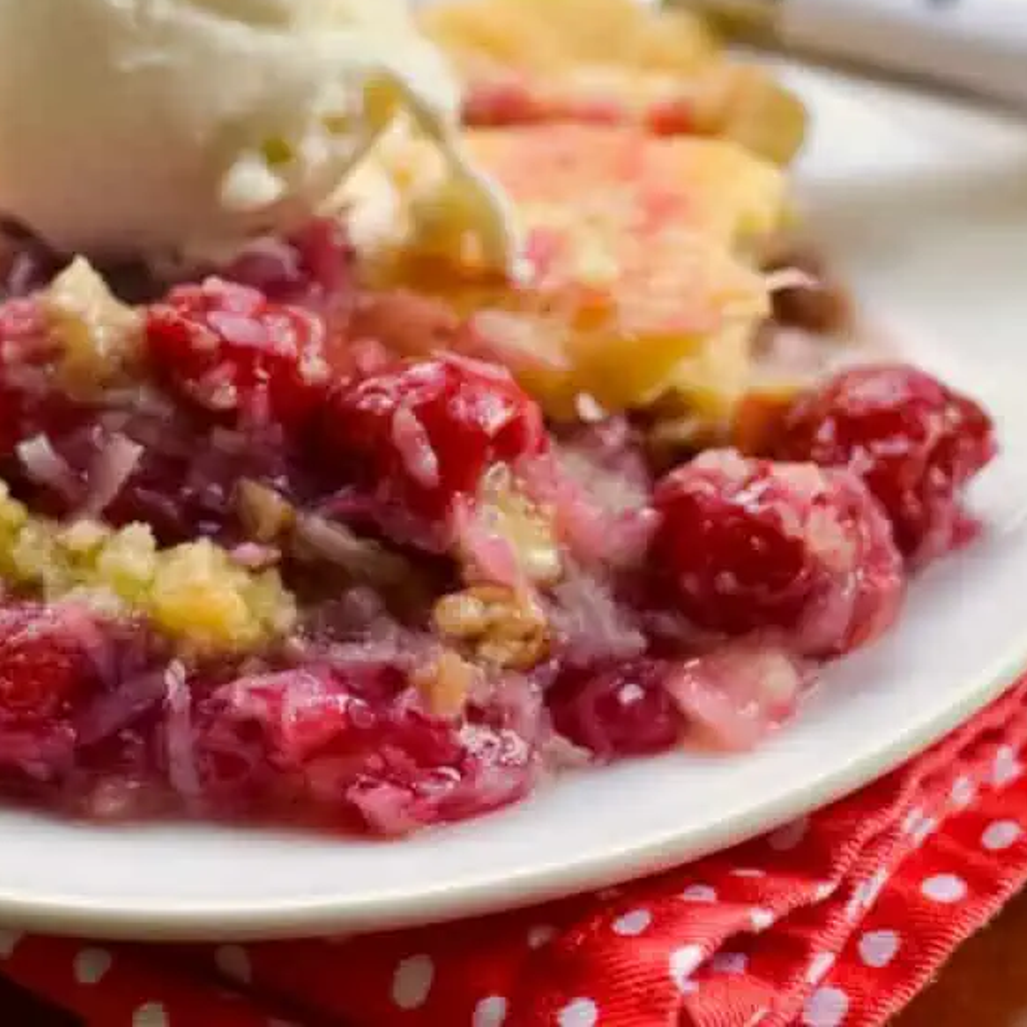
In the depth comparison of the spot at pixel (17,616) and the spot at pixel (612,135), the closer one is the spot at pixel (17,616).
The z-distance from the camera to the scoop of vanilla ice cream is 0.36 meters.
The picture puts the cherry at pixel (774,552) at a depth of 0.33 meters.
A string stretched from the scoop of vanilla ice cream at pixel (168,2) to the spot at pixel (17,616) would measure 0.06 meters.
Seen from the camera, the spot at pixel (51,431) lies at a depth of 0.34 meters.
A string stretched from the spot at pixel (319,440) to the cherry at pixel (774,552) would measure 0.04 meters.
